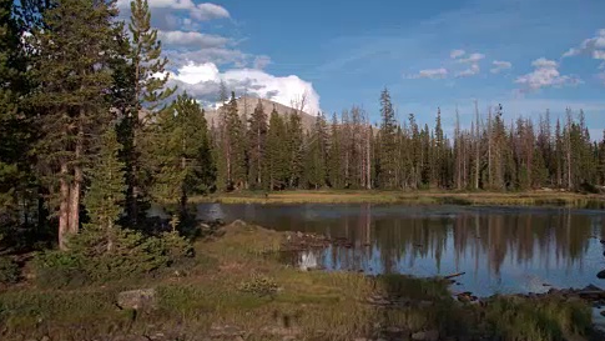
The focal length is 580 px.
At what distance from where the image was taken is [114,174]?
21.9 meters

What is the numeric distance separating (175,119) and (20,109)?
10.5 meters

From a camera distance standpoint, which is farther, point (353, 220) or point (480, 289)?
point (353, 220)

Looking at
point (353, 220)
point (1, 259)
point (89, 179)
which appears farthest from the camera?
point (353, 220)

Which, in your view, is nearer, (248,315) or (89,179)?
(248,315)

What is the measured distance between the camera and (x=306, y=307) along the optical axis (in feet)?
62.0

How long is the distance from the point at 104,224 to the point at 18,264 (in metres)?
4.24

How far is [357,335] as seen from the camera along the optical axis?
16.0 m

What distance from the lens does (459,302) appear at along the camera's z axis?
67.8ft

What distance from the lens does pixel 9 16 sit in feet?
82.7

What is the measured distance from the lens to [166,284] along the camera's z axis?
21405mm

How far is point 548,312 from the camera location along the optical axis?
682 inches

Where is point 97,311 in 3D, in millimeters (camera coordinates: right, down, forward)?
(-6094, 4218, 17785)

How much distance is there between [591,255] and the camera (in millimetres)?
34797

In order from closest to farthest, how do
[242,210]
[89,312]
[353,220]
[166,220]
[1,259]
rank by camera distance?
1. [89,312]
2. [1,259]
3. [166,220]
4. [353,220]
5. [242,210]

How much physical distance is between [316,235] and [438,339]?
28.6 m

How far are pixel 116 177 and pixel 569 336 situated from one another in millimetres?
16240

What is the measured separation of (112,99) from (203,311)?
14591 millimetres

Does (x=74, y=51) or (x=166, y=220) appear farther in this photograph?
(x=166, y=220)

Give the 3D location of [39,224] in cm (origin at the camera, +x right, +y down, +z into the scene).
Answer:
(-1279, 263, 2930)

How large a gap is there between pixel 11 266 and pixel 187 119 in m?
20.5

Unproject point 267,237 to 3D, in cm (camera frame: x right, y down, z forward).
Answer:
(-232, 452, 3921)

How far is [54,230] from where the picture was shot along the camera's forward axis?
29.9 meters
